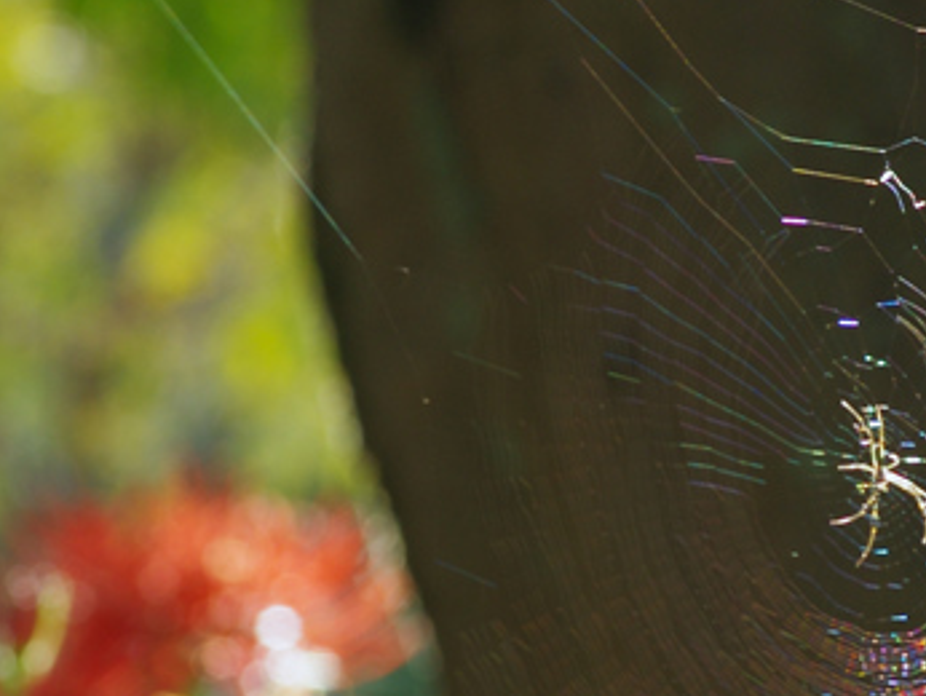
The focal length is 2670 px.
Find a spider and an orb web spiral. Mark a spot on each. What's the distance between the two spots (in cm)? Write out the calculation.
Spider: at (879, 475), depth ≈ 86.3 cm
Orb web spiral: at (865, 638), depth ≈ 87.7 cm
Offset in the image plane ≈ 5.3 cm
Depth offset = 87.7 - 86.3 = 1.4 cm
Straight-line distance = √(offset in the image plane² + depth offset²) = √(5.3² + 1.4²) = 5.5 cm
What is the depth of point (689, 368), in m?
0.93
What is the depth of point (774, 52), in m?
0.99
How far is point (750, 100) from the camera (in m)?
0.97
